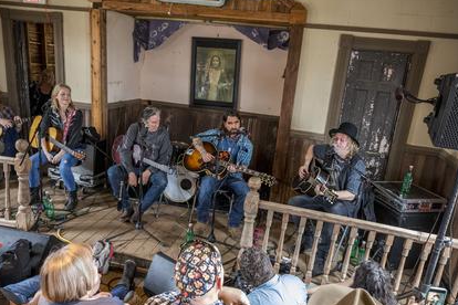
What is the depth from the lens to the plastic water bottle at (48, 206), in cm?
396.5
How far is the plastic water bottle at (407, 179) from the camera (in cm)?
372.7
